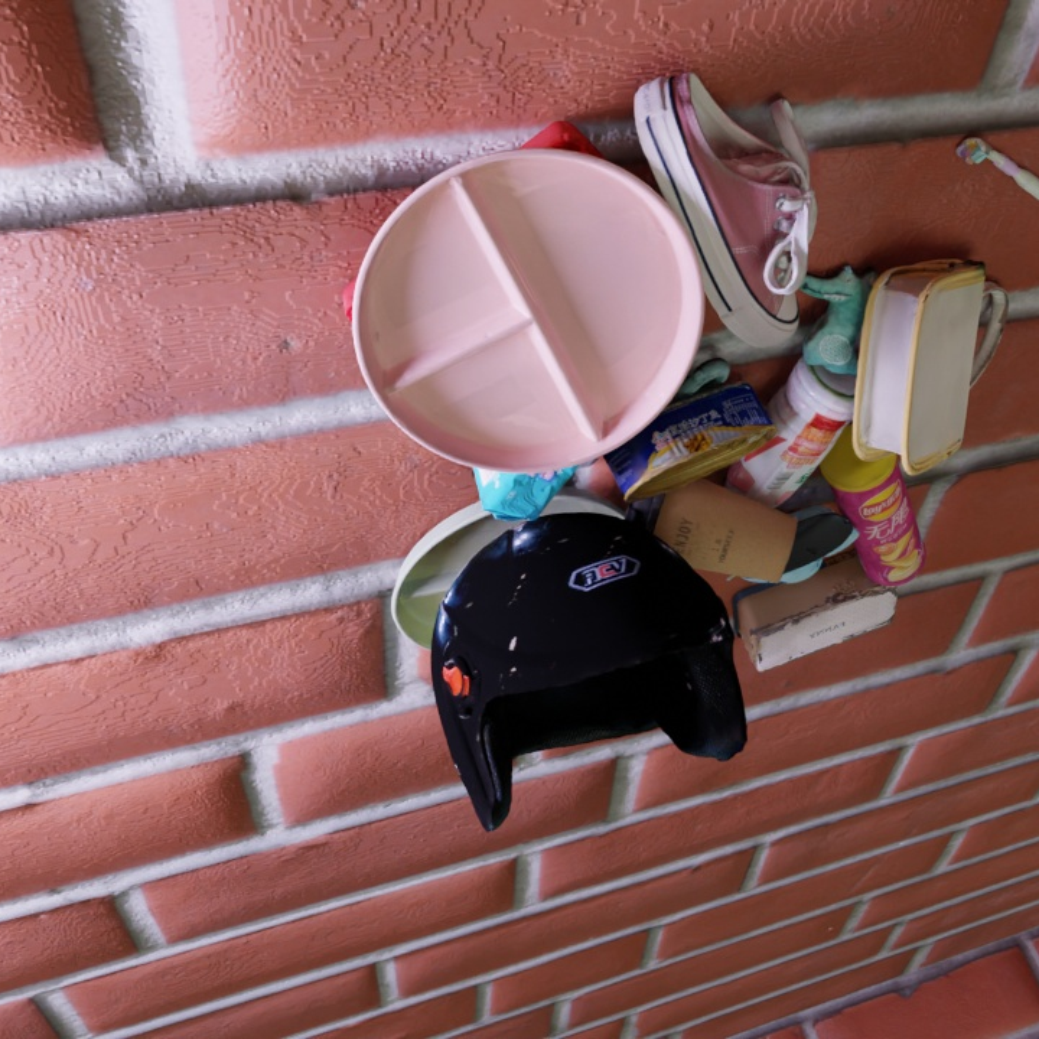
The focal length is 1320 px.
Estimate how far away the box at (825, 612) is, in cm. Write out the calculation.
Opposite edges: (743, 645), (893, 590)
True size across the view ≈ 17.0 cm
Size in the image = √((893 - 743)² + (645 - 590)²) = 160 px
Distance = focal length × true size / size in the image = 1320 × 17.0 / 160 = 140.2 cm
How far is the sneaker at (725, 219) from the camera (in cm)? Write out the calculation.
Opposite edges: (676, 73), (784, 342)
True size across the view ≈ 19.8 cm
Size in the image = √((784 - 676)² + (342 - 73)²) = 290 px
Distance = focal length × true size / size in the image = 1320 × 19.8 / 290 = 90.1 cm
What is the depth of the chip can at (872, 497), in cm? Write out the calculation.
Opposite edges: (842, 430), (909, 580)
True size across the view ≈ 16.0 cm
Size in the image = √((909 - 842)² + (580 - 430)²) = 164 px
Distance = focal length × true size / size in the image = 1320 × 16.0 / 164 = 128.8 cm
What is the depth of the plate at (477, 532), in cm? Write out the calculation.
Opposite edges: (401, 633), (598, 499)
True size across the view ≈ 21.3 cm
Size in the image = √((598 - 401)² + (633 - 499)²) = 238 px
Distance = focal length × true size / size in the image = 1320 × 21.3 / 238 = 118.1 cm
